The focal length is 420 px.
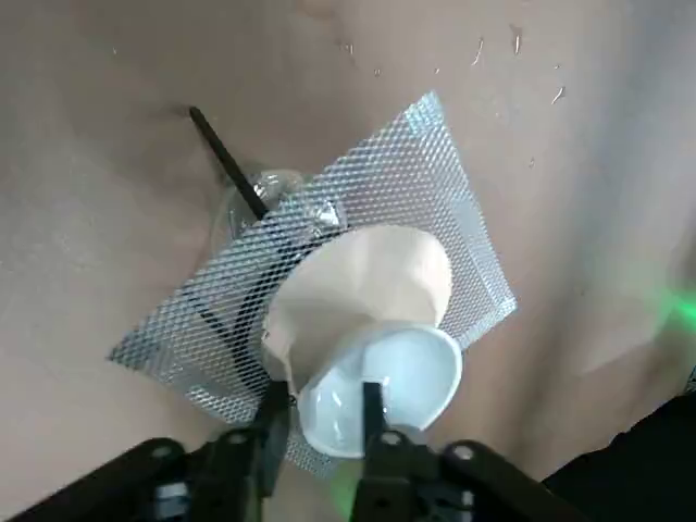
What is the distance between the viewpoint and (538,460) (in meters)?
0.73

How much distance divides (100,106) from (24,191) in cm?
5.6

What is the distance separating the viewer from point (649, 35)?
0.35m

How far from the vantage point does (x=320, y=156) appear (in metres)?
0.27

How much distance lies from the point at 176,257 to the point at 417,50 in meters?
0.20

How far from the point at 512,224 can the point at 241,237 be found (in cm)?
32.0

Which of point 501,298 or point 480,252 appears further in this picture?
point 501,298

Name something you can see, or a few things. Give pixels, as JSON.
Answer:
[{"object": "small white crucible", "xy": [382, 375]}, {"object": "square wire mesh", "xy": [436, 207]}]

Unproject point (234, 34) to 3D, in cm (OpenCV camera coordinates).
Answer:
(-5.9, -11.8, 21.3)

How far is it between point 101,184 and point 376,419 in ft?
0.61

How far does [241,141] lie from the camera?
0.24 m

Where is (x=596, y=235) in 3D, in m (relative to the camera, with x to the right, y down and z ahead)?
(0.275, -0.035, 0.467)

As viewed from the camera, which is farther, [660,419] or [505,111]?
[660,419]

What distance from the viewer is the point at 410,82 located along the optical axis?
10.69 inches

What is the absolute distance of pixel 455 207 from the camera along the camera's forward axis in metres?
0.15

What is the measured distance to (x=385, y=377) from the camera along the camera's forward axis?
165 mm

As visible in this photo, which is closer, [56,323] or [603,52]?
[56,323]

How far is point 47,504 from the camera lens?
0.09m
